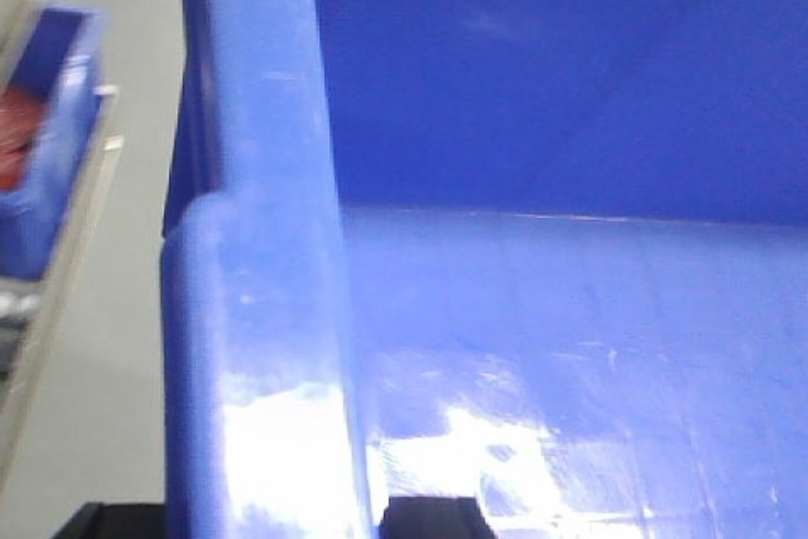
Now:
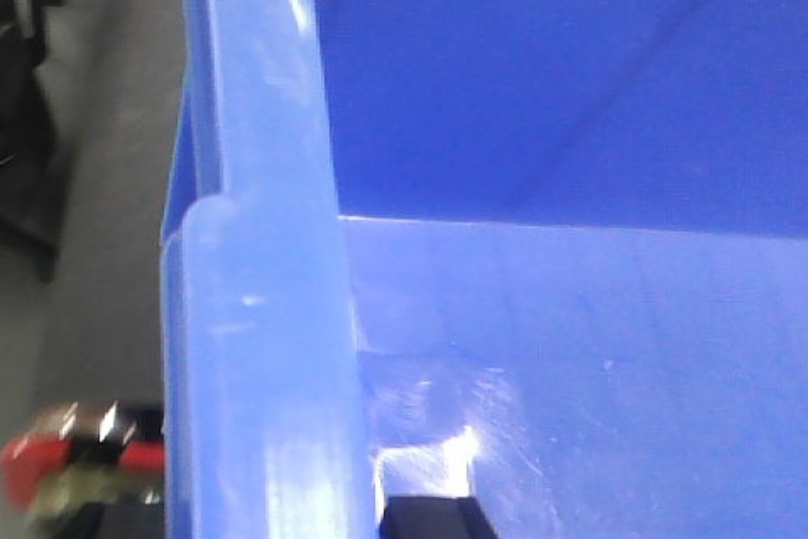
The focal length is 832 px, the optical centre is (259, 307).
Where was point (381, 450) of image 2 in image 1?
[383, 441]
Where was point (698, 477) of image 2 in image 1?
[699, 473]
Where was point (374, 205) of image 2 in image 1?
[375, 198]
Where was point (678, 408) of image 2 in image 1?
[680, 403]
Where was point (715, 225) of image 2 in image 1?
[719, 219]
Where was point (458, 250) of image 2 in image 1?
[460, 244]
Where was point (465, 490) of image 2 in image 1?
[467, 487]
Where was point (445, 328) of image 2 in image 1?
[446, 323]
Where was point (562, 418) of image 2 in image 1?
[563, 413]
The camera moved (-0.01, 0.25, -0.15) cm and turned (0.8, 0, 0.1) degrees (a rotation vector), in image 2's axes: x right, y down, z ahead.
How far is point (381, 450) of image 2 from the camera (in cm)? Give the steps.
Same point in image 1: (383, 441)
Lens distortion: small
Without the rotation = (383, 441) rotated by (-0.8, 0, -0.1) degrees = (384, 453)
Disparity in x = 384 - 381 = 3 px, too small to triangulate
Estimated depth: about 29.5 cm
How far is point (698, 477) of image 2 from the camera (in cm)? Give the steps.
Same point in image 1: (699, 473)
Lens distortion: small
Without the rotation = (699, 473) rotated by (-0.8, 0, -0.1) degrees = (701, 484)
Disparity in y = 484 - 477 = 7 px, too small to triangulate
Estimated depth: about 30.8 cm
